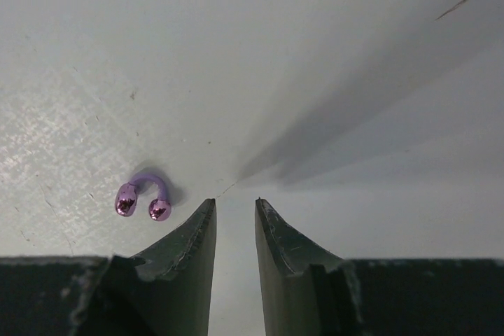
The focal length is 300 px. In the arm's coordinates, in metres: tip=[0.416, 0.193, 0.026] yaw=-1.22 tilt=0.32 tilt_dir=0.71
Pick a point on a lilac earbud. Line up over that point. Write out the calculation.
Lilac earbud: pixel (125, 203)
Spot straight below the gripper: (238, 188)
Error right in the image: about -0.060 m
Error up in the image: about -0.007 m
Image right, in the arm's axes = (cos(yaw), sin(yaw)) = (cos(-1.22), sin(-1.22)) = (0.344, -0.939)
Image up, in the arm's axes = (-sin(yaw), cos(yaw)) = (0.939, 0.344)
Move = error right * image right + error up * image up = -0.060 * (0.344, -0.939) + (-0.007) * (0.939, 0.344) = (-0.027, 0.054) m
Goal = tip + move = (0.416, 0.193) + (-0.027, 0.054) = (0.389, 0.247) m
Length of the move = sqrt((-0.027)^2 + 0.054^2) = 0.060 m
Already lined up (within 0.02 m)? 0.060 >= 0.02, so no
